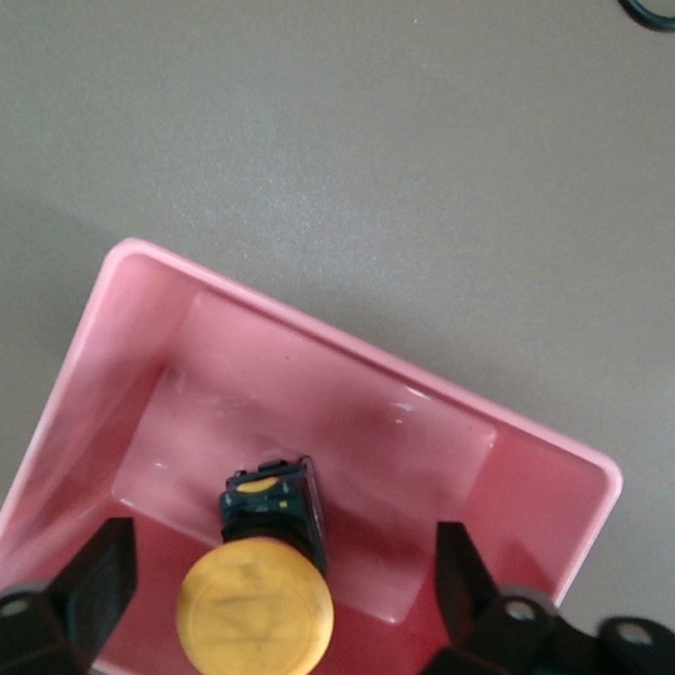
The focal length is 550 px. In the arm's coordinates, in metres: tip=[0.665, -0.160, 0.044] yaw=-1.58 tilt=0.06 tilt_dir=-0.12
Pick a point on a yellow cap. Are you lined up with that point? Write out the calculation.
Yellow cap: at (256, 603)
Where the gripper would land: (291, 537)
Gap right in the image ≈ -0.007 m
Gap up in the image ≈ -0.002 m
Image right, in the arm's axes = (cos(yaw), sin(yaw)) = (cos(-1.58), sin(-1.58)) = (-0.009, -1.000)
Image up, in the arm's axes = (-sin(yaw), cos(yaw)) = (1.000, -0.009)
Move = gap right * image right + gap up * image up = -0.007 * (-0.009, -1.000) + (-0.002) * (1.000, -0.009) = (-0.002, 0.007) m
New position = tip + move = (0.665, -0.160) + (-0.002, 0.007) = (0.663, -0.153) m
Length of the move = sqrt((-0.002)^2 + 0.007^2) = 0.007 m
Lined up (within 0.02 m)? 0.007 < 0.02, so yes
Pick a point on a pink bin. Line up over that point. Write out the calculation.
Pink bin: at (193, 380)
Where the gripper would land: (291, 537)
Gap right in the image ≈ -0.038 m
Gap up in the image ≈ 0.043 m
Image right, in the arm's axes = (cos(yaw), sin(yaw)) = (cos(-1.58), sin(-1.58)) = (-0.009, -1.000)
Image up, in the arm's axes = (-sin(yaw), cos(yaw)) = (1.000, -0.009)
Move = gap right * image right + gap up * image up = -0.038 * (-0.009, -1.000) + 0.043 * (1.000, -0.009) = (0.043, 0.038) m
New position = tip + move = (0.665, -0.160) + (0.043, 0.038) = (0.708, -0.122) m
Length of the move = sqrt(0.043^2 + 0.038^2) = 0.057 m
Lined up to begin with (within 0.02 m)? 0.057 >= 0.02, so no
